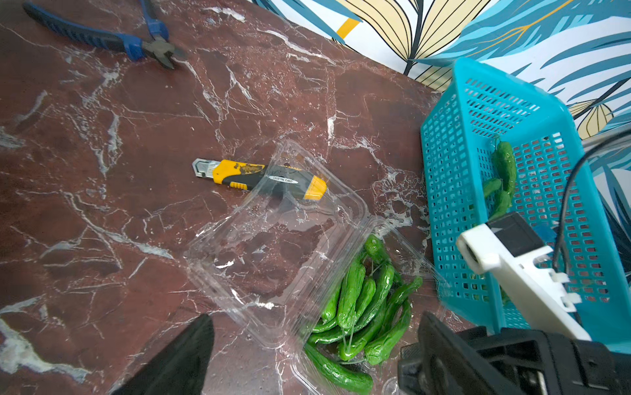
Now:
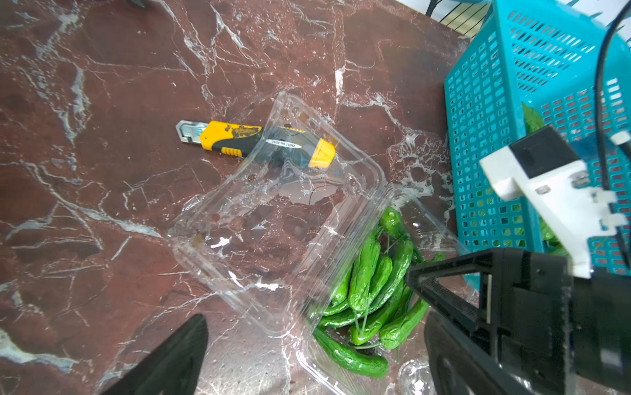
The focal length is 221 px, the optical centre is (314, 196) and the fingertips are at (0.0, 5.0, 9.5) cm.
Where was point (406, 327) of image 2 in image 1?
[388, 344]
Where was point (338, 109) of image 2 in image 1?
[329, 150]
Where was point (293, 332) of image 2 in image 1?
[286, 347]
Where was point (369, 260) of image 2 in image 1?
[355, 282]
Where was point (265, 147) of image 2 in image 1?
[267, 182]
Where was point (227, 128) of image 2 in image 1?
[235, 166]
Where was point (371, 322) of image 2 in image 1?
[357, 339]
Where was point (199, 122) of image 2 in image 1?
[212, 160]
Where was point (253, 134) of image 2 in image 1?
[258, 171]
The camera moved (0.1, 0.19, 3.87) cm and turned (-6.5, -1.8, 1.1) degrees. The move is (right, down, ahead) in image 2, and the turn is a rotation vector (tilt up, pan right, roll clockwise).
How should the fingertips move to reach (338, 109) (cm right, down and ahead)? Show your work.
Match in image 1: (329, 150)
Lens distortion: small, but non-square pixels can throw off triangulation
Estimated depth: about 27.7 cm
Right of the camera: about 3.0 cm
Down from the camera: about -10.2 cm
From the fingertips = (right, down, depth) - fingertips = (3.0, -10.2, 27.7) - (0.0, 5.0, 9.5) = (3.0, -15.2, 18.2) cm
Would closing now pinch that exact spot? no
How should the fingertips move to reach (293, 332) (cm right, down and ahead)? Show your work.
Match in image 1: (286, 347)
Lens distortion: small
Corrected for the turn = (286, 347) rotated by (6.5, 1.8, -1.1) degrees = (297, 313)
Shift in y = 313 - 332 = -19 px
Pixels from centre = 313 - 196 = 117 px
Depth = (focal length * move down - pixels from centre * move ahead) / shift = (221 * 0.19 - 117 * 3.87) / (-19) = (41.99 - 452.79) / (-19) = -410.8 / (-19) = 21.6 cm
Right of the camera: about -2.1 cm
Down from the camera: about 12.4 cm
From the fingertips = (right, down, depth) - fingertips = (-2.1, 12.4, 21.6) - (0.0, 5.0, 9.5) = (-2.1, 7.4, 12.1) cm
Would closing now pinch that exact spot? no
